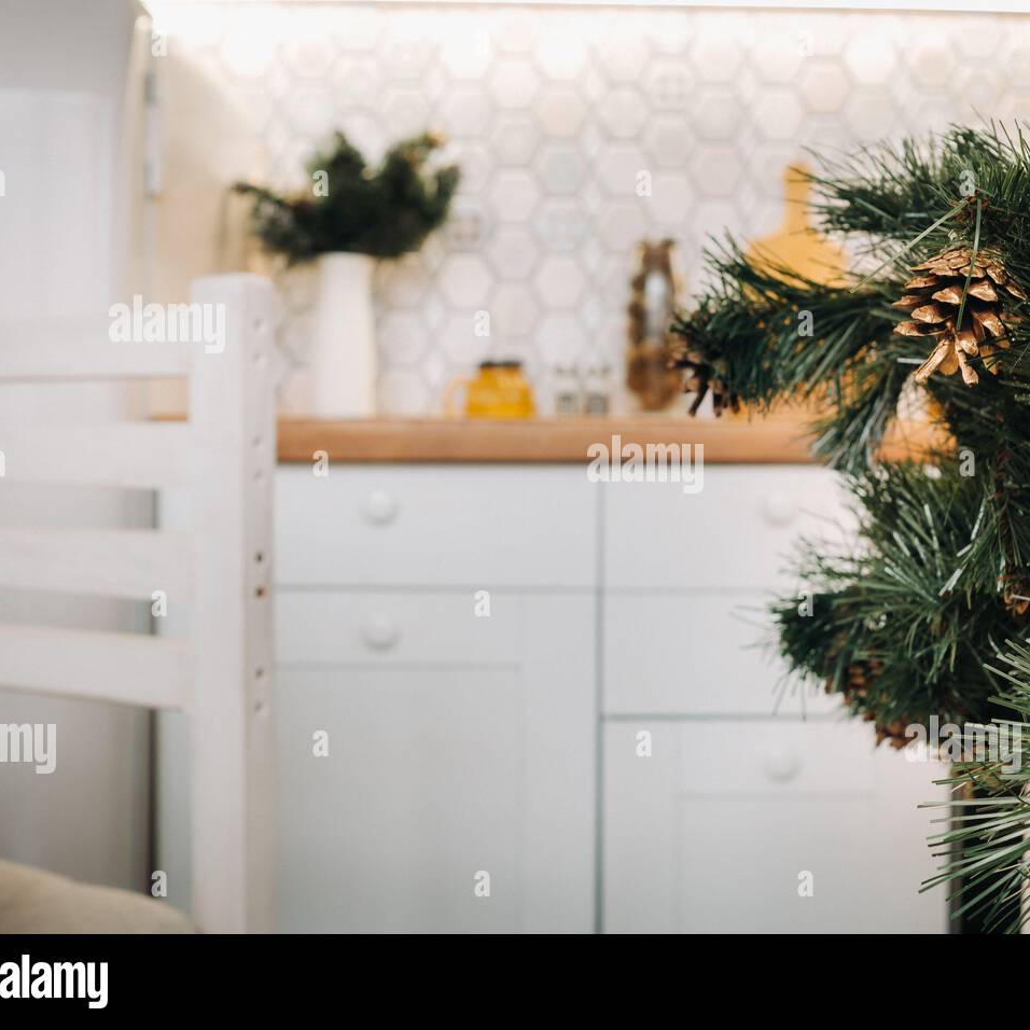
**Question:** How far apart are the yellow pitcher @ (491, 392) and the evergreen sprig @ (357, 204) in real space, point to point? No need to be exact.
**Answer:** roughly 0.3 m

**Question:** Need the farther of the evergreen sprig @ (357, 204) and the point at (666, 500) from the camera.
**Answer:** the evergreen sprig @ (357, 204)

**Question:** How far is the point at (348, 870) from me, looking through this camera? No need to be exact.
**Answer:** roughly 1.4 m

**Question:** Tell me the distance from the viewpoint to the yellow pitcher. No need to be exact.
**Answer:** roughly 1.6 m

